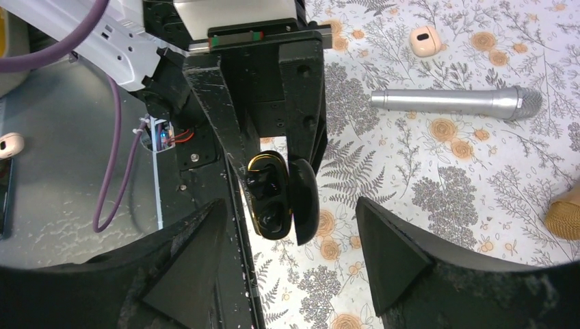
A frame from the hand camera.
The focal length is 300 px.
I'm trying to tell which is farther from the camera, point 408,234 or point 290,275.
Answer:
point 290,275
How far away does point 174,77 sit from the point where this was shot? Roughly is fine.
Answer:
around 42 centimetres
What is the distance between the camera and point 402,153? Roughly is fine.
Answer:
around 46 centimetres
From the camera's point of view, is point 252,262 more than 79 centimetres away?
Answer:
no
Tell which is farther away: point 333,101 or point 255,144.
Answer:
point 333,101
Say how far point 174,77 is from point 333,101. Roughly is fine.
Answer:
around 25 centimetres
